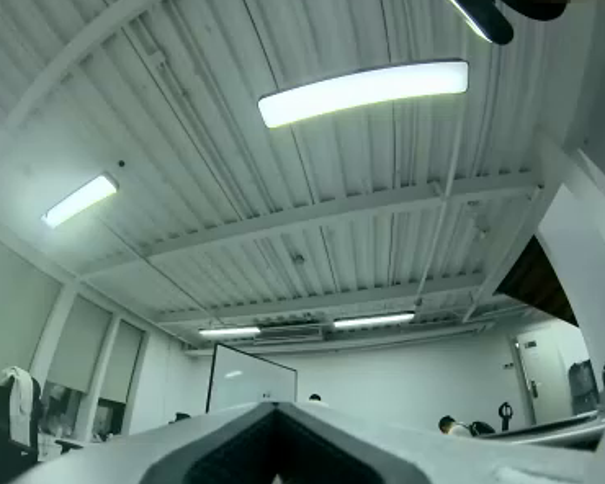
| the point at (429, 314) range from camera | 3.9 meters. |
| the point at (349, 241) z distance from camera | 2.6 meters. |
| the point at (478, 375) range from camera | 3.4 meters. |
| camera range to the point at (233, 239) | 2.2 meters. |
